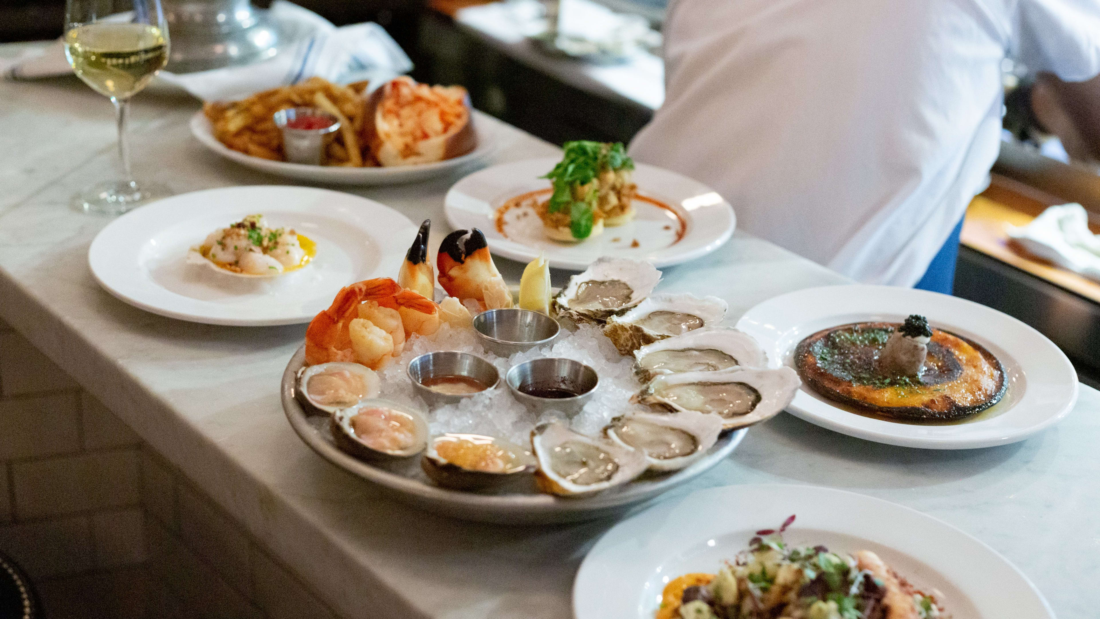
What is the longest measurement of the white round plate at (945, 312)?
(A) 564 millimetres
(B) 264 millimetres
(C) 386 millimetres
Answer:
(B) 264 millimetres
What would a ruler say the seafood platter at (524, 383) is, lengthwise?
(A) 327 millimetres
(B) 167 millimetres
(C) 1254 millimetres
(D) 641 millimetres
Answer:
(A) 327 millimetres
Which is further off, the white round plate at (945, 312) or the seafood platter at (524, 383)?
(A) the seafood platter
(B) the white round plate
Answer:
(B) the white round plate
